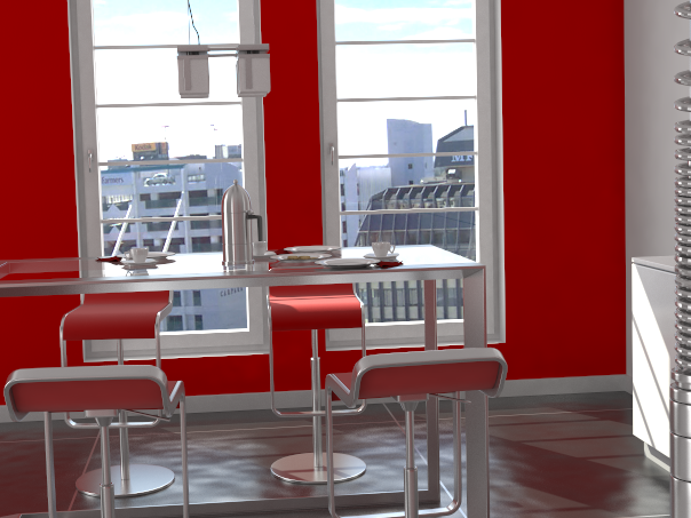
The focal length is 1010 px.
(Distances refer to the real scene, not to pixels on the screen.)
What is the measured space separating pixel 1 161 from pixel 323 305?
6.82ft

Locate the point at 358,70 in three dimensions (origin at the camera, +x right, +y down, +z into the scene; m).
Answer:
(0.07, -1.03, 5.54)

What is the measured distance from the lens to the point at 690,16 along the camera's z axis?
716 millimetres

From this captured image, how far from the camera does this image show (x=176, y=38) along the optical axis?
5.39m

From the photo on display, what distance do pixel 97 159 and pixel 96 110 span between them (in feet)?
0.86

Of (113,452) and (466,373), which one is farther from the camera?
(113,452)

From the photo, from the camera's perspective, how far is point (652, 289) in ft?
14.1

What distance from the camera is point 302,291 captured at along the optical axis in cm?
452

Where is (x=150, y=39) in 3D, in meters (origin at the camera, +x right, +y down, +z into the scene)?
(-1.05, -1.18, 5.37)

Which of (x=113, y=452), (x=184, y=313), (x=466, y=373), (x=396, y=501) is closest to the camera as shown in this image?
(x=466, y=373)

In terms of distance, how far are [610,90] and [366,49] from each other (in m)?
1.36

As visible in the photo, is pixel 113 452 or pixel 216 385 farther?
pixel 216 385

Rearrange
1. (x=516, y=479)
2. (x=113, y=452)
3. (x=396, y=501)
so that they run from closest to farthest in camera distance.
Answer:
(x=396, y=501), (x=516, y=479), (x=113, y=452)

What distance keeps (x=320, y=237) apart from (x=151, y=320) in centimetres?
159

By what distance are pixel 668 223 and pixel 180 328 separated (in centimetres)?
262

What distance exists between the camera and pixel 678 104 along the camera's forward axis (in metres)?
0.73

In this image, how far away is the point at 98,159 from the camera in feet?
17.7

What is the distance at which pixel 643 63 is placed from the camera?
5372 millimetres

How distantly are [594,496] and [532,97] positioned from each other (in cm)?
236

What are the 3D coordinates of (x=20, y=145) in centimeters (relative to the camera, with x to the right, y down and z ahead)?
(-170, -59, 521)

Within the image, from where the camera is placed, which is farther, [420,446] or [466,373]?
[420,446]

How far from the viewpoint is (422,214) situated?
567cm

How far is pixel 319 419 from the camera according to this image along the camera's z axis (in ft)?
14.5
